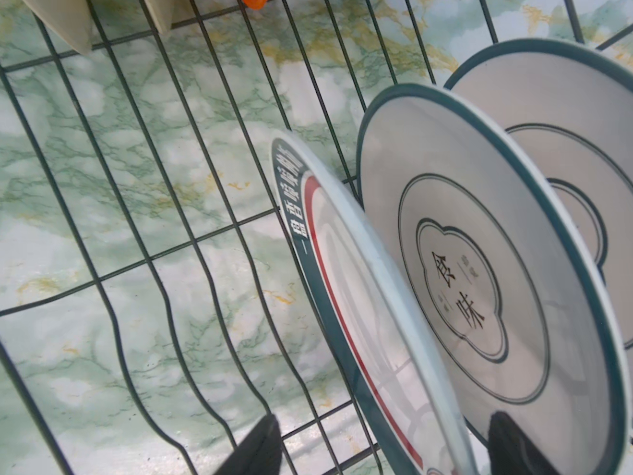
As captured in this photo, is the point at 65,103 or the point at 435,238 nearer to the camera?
the point at 435,238

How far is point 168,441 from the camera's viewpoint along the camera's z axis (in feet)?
0.771

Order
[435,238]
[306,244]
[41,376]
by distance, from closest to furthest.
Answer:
[435,238]
[306,244]
[41,376]

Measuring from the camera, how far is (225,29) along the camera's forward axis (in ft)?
0.780

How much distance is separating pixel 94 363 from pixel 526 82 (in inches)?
11.11

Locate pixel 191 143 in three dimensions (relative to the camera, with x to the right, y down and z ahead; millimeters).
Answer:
(-80, -58, 237)

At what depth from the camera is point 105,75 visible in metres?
0.236

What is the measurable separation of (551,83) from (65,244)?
27.5 cm

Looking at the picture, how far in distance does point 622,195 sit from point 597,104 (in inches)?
1.18

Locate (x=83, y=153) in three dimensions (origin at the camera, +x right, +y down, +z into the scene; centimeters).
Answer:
(-14.2, -4.8, 23.5)

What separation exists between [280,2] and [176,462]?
30.4 centimetres

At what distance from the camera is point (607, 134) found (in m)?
0.090

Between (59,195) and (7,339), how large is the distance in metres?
0.087

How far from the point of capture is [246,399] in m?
0.238

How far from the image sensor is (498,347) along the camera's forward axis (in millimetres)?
119

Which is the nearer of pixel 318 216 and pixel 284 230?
pixel 318 216

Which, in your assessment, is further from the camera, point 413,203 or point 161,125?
point 161,125

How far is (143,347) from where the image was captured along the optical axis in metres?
0.235

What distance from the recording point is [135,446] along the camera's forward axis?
23.5 cm

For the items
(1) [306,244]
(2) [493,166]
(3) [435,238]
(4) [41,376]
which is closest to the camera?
(2) [493,166]

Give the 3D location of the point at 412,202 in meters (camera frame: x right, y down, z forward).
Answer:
(0.045, -0.015, 0.143)

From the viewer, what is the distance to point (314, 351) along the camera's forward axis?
240 millimetres

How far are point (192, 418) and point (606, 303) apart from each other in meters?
0.250
